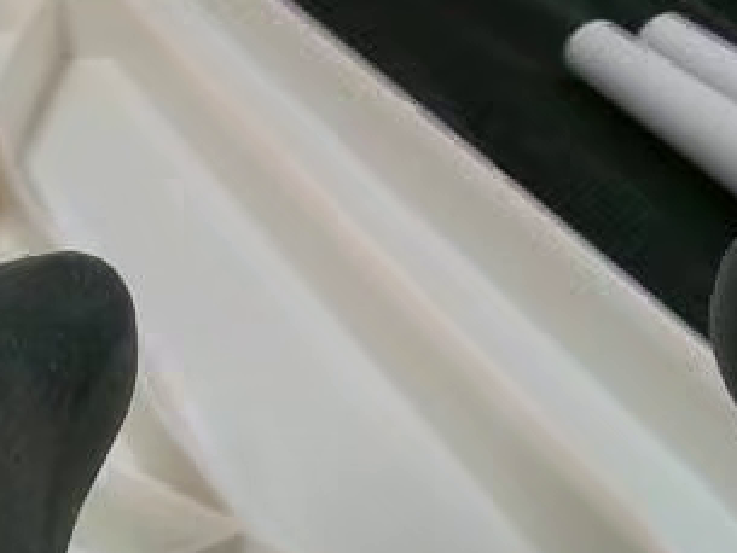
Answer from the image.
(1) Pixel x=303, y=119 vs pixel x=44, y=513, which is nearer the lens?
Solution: Pixel x=44, y=513
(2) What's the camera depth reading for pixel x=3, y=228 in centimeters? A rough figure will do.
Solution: Approx. 23 cm
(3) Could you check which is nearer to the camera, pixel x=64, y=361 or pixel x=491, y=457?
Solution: Pixel x=64, y=361
